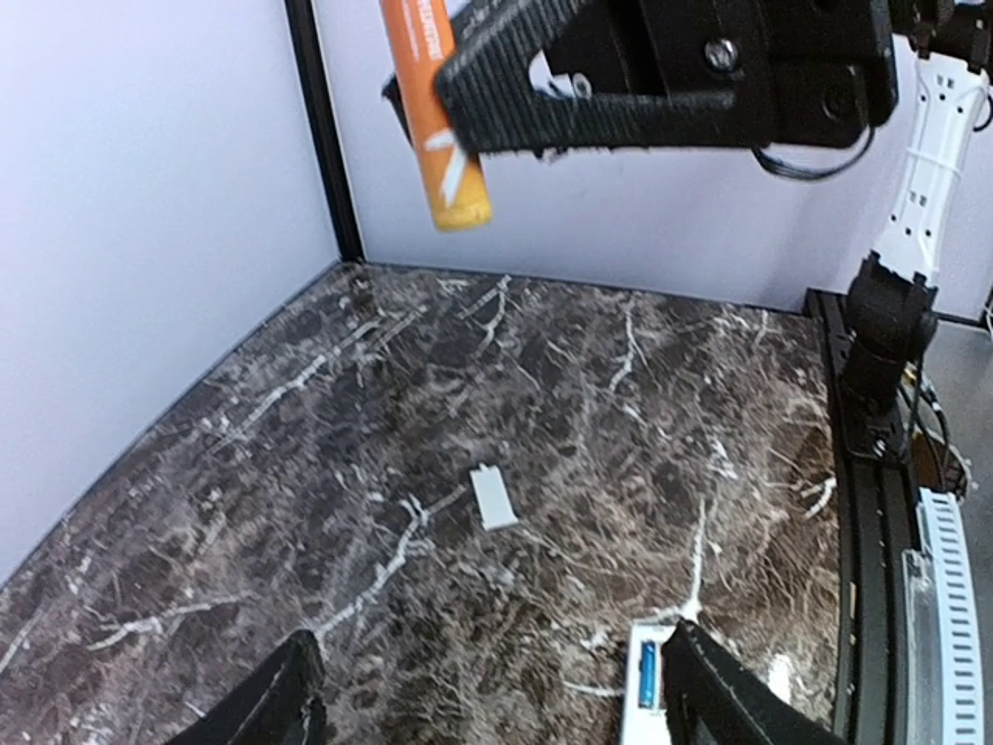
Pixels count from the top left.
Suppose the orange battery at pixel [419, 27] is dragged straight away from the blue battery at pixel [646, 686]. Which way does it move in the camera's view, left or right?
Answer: Left.
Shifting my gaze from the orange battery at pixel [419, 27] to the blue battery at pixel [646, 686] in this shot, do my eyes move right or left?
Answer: Right.
